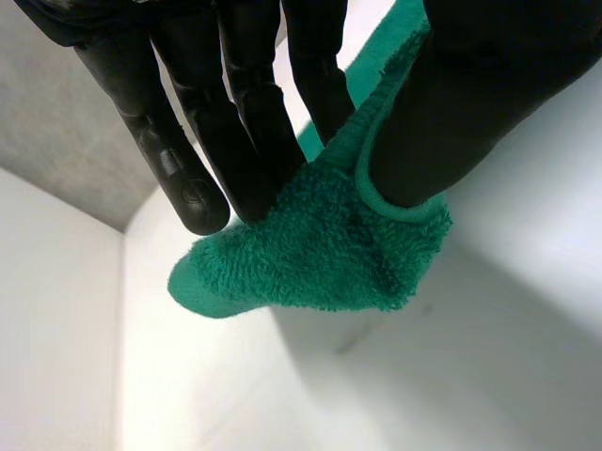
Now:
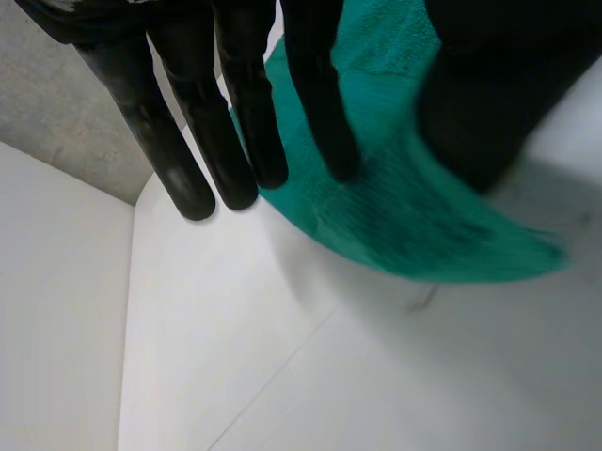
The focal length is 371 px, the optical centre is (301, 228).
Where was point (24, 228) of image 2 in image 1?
[33, 256]
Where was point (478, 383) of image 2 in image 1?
[369, 396]
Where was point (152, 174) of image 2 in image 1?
[143, 205]
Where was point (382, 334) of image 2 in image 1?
[321, 365]
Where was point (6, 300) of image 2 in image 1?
[22, 321]
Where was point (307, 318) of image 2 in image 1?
[275, 350]
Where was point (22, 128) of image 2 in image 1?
[28, 161]
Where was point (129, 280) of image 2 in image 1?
[121, 303]
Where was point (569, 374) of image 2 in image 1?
[409, 391]
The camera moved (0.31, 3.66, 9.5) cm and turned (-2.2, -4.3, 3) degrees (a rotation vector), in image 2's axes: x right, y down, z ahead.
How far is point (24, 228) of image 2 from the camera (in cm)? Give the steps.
In image 1: (33, 256)
Lens distortion: small
Corrected for the turn = (33, 256) rotated by (2.2, 4.3, -3) degrees = (75, 253)
Shift in x = 75 - 24 = 51 px
Pixels from centre = 75 - 301 = -226 px
Depth = (focal length * move right - pixels from centre * move ahead) / shift = (371 * 0.31 - (-226) * 9.5) / 51 = (115.01 - (-2147)) / 51 = 2262.01 / 51 = 44.4 cm
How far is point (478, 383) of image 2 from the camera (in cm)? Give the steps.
In image 1: (369, 396)
Lens distortion: small
Corrected for the turn = (369, 396) rotated by (2.2, 4.3, -3) degrees = (405, 377)
Shift in x = 405 - 478 = -73 px
Pixels from centre = 405 - 301 = 104 px
Depth = (focal length * move right - pixels from centre * move ahead) / shift = (371 * 0.31 - 104 * 9.5) / (-73) = (115.01 - 988) / (-73) = -872.99 / (-73) = 12.0 cm
